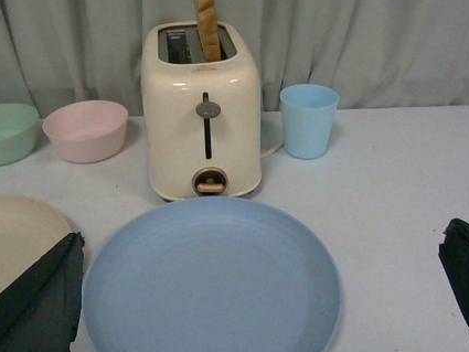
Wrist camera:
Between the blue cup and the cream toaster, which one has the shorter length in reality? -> blue cup
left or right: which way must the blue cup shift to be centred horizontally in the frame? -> left
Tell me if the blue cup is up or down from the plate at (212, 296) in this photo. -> up
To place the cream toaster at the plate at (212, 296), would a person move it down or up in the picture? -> down
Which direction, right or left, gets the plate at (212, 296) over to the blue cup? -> right
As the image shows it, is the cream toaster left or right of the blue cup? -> left
